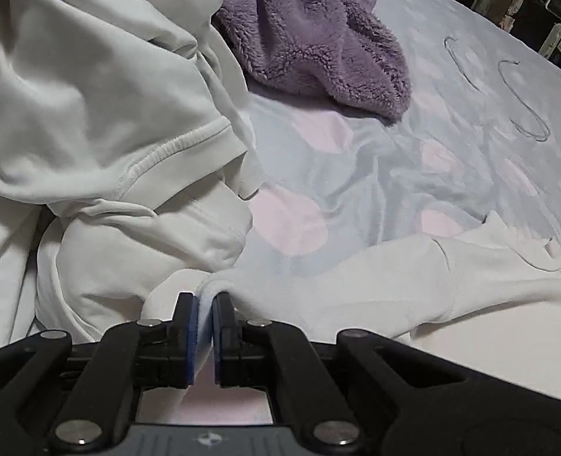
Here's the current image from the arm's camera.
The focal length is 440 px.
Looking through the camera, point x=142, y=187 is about 0.24 m away.
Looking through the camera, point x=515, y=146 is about 0.69 m away.
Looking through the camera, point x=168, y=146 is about 0.24 m away.
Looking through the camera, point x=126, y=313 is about 0.24 m away.
